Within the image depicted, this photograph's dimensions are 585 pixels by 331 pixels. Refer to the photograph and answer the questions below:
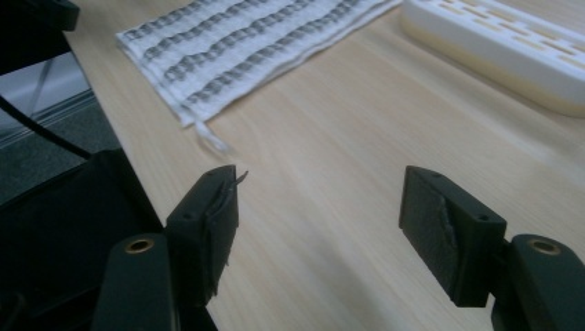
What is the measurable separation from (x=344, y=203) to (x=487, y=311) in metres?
0.074

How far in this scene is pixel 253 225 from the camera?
0.154m

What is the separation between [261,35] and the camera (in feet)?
0.789

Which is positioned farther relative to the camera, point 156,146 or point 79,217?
point 79,217

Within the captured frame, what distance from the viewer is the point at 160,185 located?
171 millimetres

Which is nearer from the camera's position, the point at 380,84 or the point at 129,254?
the point at 129,254

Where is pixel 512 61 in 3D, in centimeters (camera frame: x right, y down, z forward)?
(14.2, -6.7, 19.0)

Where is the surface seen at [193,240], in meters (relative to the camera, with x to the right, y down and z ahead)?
(-0.022, 0.016, 0.066)

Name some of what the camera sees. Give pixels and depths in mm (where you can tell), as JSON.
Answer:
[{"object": "loose thread", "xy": [210, 138]}, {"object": "tray", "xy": [504, 48], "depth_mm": 191}, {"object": "towel", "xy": [235, 48], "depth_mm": 234}]

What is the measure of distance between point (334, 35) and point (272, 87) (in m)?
0.076

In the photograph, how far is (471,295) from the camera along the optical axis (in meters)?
0.072

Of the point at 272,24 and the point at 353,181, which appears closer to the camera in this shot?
the point at 353,181

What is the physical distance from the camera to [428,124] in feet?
0.606

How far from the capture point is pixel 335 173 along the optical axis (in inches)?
6.64

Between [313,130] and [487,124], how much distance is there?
107 mm

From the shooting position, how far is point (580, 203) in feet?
0.494

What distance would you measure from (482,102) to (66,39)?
33.1 centimetres

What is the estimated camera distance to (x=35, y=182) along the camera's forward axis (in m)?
0.964
